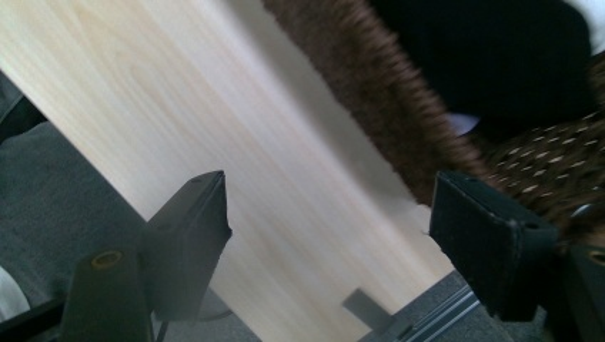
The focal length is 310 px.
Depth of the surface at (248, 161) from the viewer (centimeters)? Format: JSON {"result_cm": 23.9}
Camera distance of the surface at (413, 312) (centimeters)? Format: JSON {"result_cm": 26.6}
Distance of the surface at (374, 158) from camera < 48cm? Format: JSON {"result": true}
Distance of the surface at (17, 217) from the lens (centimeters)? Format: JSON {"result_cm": 31.5}
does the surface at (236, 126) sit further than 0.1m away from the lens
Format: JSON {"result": true}
